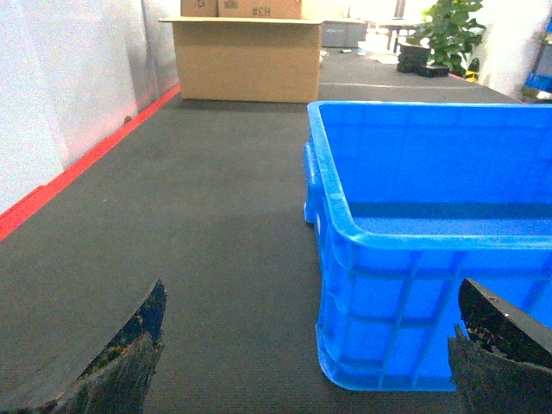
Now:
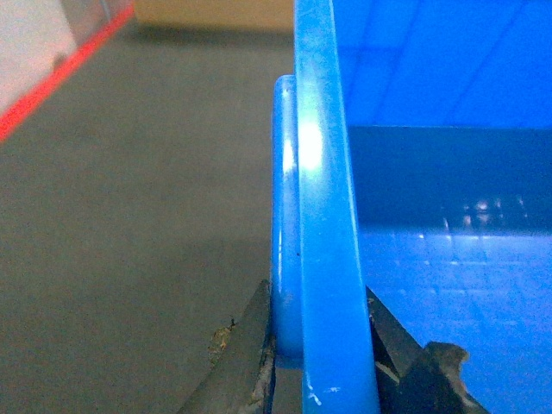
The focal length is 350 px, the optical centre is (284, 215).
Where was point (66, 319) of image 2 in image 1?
[167, 238]
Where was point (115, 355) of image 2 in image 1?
[204, 253]
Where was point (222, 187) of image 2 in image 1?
[261, 182]
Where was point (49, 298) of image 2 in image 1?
[153, 229]
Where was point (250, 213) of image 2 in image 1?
[283, 193]
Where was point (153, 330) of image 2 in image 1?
[227, 243]
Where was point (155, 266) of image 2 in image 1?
[222, 216]
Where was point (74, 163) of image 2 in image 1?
[152, 170]
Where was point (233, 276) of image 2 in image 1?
[276, 221]
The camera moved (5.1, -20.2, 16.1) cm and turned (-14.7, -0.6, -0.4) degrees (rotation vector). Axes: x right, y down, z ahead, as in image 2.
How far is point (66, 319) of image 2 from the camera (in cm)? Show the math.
In image 1: (167, 238)
Lens distortion: small
With the camera's turn undone = (167, 238) rotated by (14.7, 0.6, 0.4) degrees = (169, 147)
Parallax in y = 147 - 319 = -172 px
Pixels from centre = 147 - 215 = -68 px
Depth = (focal length × move down - pixels from centre × move ahead) / parallax = (350 × (-20.2) - (-68) × 16.1) / (-172) = (-7070 - (-1094.8)) / (-172) = -5975.2 / (-172) = 34.7 cm
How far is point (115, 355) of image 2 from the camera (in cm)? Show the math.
In image 1: (204, 253)
Lens distortion: small
With the camera's turn undone = (204, 253) rotated by (14.7, 0.6, 0.4) degrees = (207, 162)
Parallax in y = 162 - 355 = -193 px
Pixels from centre = 162 - 215 = -53 px
Depth = (focal length × move down - pixels from centre × move ahead) / parallax = (350 × (-20.2) - (-53) × 16.1) / (-193) = (-7070 - (-853.3)) / (-193) = -6216.7 / (-193) = 32.2 cm
